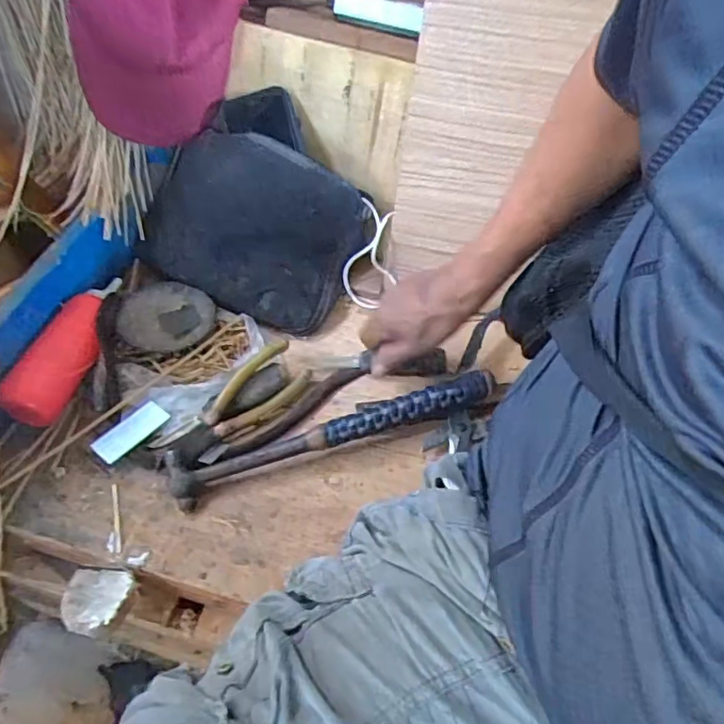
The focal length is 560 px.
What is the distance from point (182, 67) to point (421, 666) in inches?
22.04

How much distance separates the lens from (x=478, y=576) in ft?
1.050

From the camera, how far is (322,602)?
34.1 cm

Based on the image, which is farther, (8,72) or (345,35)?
(8,72)

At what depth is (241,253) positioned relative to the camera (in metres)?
0.599

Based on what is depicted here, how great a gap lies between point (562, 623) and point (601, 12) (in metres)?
0.465

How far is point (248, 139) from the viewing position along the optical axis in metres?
0.573

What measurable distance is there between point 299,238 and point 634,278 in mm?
430

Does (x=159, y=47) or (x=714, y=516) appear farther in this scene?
(x=159, y=47)

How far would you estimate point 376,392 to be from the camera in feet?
1.891

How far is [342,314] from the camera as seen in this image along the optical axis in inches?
25.21

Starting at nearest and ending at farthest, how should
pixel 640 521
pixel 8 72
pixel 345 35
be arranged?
pixel 640 521
pixel 345 35
pixel 8 72

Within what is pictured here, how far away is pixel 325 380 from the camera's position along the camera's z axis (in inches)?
22.67

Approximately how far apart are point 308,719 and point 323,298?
0.413m

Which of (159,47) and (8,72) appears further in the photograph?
(8,72)

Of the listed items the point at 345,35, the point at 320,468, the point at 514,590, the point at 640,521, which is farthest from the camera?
the point at 345,35

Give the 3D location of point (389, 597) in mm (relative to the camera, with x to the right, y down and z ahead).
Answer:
(17, 143, 339)

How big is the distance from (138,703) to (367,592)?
0.488ft

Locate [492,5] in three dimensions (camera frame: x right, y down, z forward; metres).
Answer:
(0.113, -0.308, 0.482)

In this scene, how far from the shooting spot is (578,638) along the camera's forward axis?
0.806ft

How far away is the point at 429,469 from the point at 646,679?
0.685 ft

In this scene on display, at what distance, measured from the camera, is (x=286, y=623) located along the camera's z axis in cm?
33.4

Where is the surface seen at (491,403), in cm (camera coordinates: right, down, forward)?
(13.1, 4.1, 56.5)
